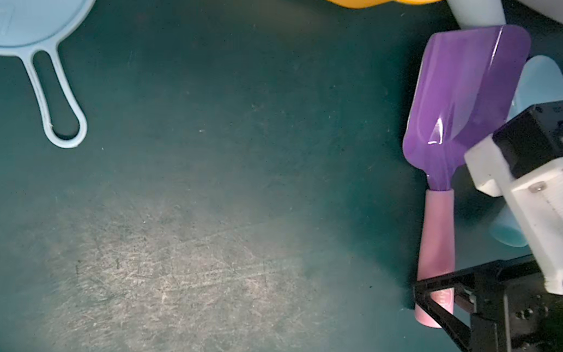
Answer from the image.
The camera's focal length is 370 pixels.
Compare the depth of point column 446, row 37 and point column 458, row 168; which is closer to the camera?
point column 446, row 37
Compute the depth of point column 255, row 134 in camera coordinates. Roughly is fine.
26cm
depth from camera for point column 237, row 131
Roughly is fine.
25cm
